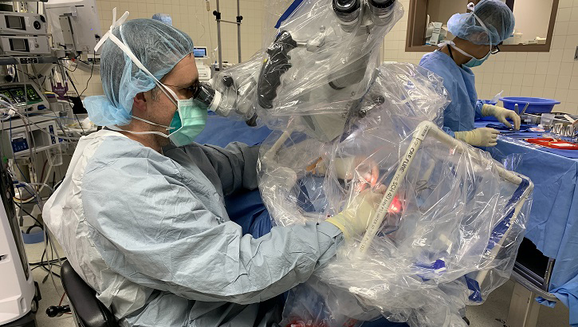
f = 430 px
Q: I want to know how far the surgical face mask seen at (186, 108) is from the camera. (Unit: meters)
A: 0.90
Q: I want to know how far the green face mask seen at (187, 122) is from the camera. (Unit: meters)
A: 0.91
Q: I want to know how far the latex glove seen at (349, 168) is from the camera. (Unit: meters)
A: 0.88
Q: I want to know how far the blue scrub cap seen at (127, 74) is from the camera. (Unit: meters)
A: 0.84
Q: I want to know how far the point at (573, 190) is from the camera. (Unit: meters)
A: 1.13
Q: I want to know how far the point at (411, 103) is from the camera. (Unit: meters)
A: 0.93
